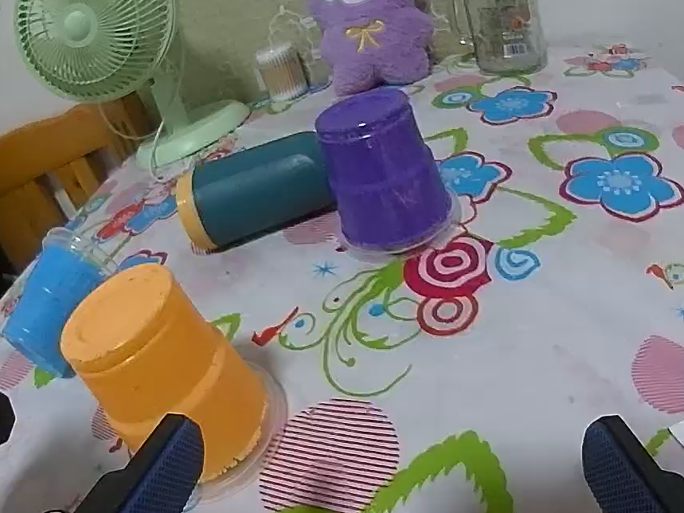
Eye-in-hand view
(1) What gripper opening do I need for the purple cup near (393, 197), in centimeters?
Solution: 6 cm.
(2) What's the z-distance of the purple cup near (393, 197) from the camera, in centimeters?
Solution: 26 cm.
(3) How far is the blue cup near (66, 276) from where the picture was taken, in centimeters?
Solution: 26 cm.
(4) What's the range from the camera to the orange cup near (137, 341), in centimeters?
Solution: 14 cm.
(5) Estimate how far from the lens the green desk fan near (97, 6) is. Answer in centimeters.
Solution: 40 cm.
